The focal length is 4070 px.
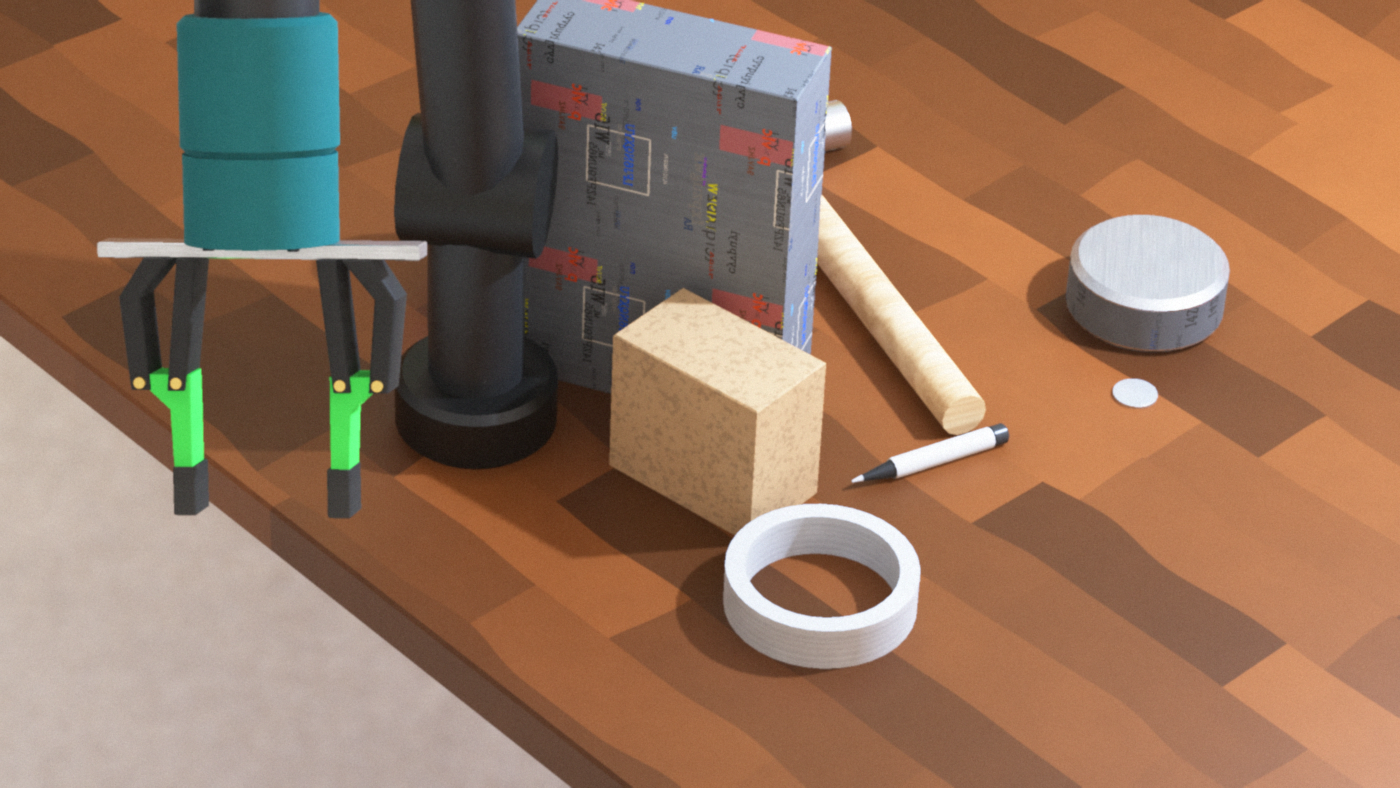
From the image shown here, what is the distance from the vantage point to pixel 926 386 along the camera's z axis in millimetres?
2102

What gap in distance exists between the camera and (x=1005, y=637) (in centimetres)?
197.9

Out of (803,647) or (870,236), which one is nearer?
(803,647)

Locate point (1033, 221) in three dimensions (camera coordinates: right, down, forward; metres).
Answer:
(0.185, -0.096, 2.254)

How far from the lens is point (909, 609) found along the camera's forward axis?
1.97 metres

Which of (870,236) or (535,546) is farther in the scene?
(870,236)

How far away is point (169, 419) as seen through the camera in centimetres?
208.8

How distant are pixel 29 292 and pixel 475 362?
0.916 feet

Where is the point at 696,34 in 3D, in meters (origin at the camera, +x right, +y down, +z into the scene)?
(-0.002, -0.178, 2.008)

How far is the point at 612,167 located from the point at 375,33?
0.39 m

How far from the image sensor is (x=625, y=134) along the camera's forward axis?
201.5cm

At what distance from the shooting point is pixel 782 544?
201.3 cm

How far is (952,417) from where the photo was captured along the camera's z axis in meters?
2.09

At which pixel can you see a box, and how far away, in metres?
(715, 412), 1.995 metres

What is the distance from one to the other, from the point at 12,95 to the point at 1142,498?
701 mm

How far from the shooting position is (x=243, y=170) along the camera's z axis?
5.182ft

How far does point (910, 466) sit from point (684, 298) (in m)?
0.14

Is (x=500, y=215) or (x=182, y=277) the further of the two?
(x=500, y=215)

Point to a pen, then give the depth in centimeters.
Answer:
(938,453), 207.4 centimeters
